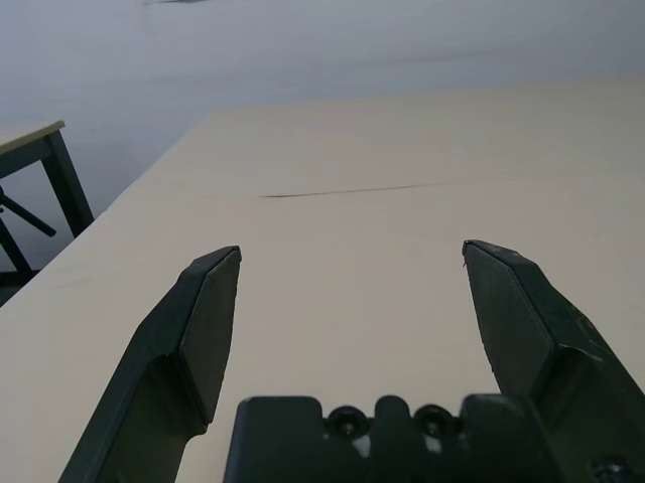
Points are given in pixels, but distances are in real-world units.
Input: Can you estimate how far the spot at (271, 169) is from the spot at (216, 28)?
Output: 718 millimetres
Input: How far is the spot at (498, 187) located from the spot at (570, 323)?
Output: 386 millimetres
Input: Report the depth difference of the spot at (498, 187) with respect to the spot at (89, 299).
Output: 137 millimetres
Input: Please compare the spot at (271, 169) and the spot at (570, 323) and say which is nearer to the camera.
Output: the spot at (570, 323)
Input: What is the distance between the camera and the spot at (216, 28)?
Output: 1033 millimetres
Input: Between the spot at (398, 384) and the spot at (141, 81), what's closest to the camera?
Output: the spot at (398, 384)
Input: Distance between the spot at (398, 384) and the spot at (141, 81) please
Output: 1203 millimetres
